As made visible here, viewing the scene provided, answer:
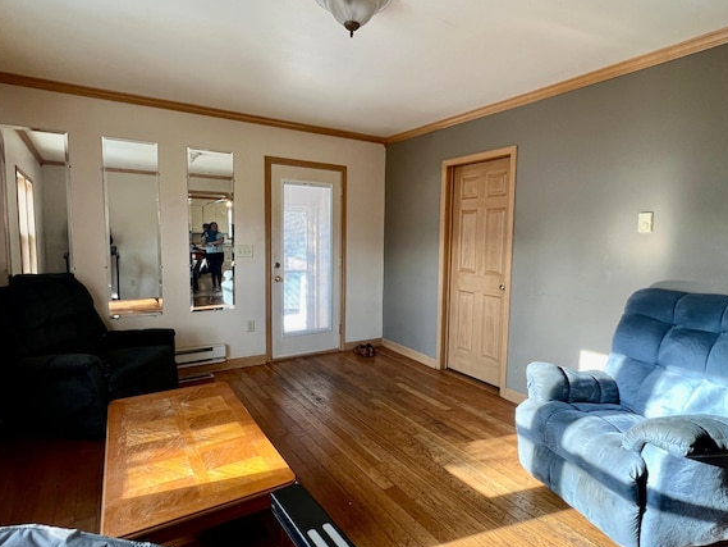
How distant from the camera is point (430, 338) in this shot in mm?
4351

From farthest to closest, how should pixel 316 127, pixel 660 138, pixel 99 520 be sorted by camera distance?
pixel 316 127 → pixel 660 138 → pixel 99 520

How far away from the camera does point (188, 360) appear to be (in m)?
3.90

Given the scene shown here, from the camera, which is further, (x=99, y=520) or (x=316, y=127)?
(x=316, y=127)

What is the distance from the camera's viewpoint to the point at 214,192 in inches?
155

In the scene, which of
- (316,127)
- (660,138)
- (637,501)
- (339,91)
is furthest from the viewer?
(316,127)

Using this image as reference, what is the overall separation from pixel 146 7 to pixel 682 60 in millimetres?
2914

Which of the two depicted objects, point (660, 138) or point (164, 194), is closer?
point (660, 138)

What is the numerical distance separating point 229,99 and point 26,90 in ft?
4.70

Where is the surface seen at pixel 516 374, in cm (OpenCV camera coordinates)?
(125, 83, 342)

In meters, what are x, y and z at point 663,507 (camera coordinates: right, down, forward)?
(1.19, 0.93, 1.63)

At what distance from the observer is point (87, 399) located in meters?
2.68

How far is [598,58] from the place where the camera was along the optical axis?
2.56m

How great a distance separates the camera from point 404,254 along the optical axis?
467cm

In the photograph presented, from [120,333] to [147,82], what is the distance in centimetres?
194

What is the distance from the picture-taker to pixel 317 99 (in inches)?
136

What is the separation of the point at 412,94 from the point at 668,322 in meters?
2.36

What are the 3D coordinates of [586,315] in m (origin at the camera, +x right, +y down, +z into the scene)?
(1.56, 0.30, 2.90)

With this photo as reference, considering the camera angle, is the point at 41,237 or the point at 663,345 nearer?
the point at 663,345

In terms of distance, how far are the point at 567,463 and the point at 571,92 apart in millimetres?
2452

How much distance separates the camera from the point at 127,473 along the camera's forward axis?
165cm

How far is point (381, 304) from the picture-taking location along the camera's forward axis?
507 centimetres

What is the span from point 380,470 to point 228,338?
229cm
